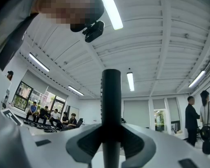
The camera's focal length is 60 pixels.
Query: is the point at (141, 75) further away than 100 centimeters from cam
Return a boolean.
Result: True
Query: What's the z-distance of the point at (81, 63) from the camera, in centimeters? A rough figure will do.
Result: 223 centimeters, roughly.
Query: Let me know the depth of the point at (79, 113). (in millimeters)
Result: That's 4545 millimeters.
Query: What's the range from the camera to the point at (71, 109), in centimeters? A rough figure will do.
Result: The depth is 421 centimeters.
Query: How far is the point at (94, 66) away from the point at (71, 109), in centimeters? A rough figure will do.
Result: Roughly 384 centimeters in a straight line.
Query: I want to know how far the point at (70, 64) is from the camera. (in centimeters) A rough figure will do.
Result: Maybe 235 centimeters.
